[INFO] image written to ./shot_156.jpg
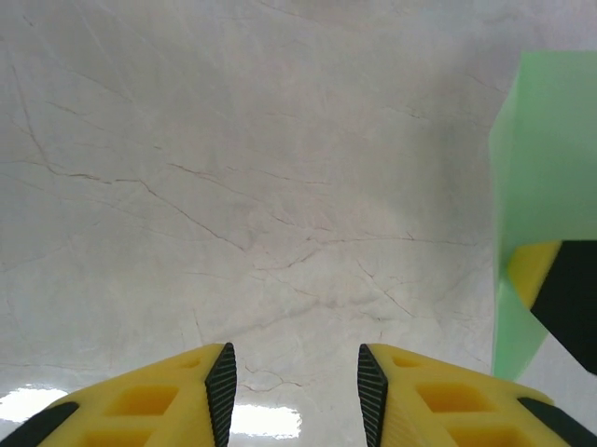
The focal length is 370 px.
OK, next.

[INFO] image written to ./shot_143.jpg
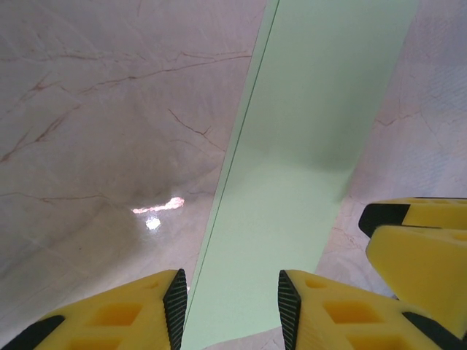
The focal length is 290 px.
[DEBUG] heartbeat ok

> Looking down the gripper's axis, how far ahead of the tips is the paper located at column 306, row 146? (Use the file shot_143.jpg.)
0.065 m
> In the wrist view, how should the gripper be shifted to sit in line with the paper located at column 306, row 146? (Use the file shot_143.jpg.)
right 0.038 m / up 0.024 m
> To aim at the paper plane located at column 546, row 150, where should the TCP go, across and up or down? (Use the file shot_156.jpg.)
right 0.142 m / up 0.021 m
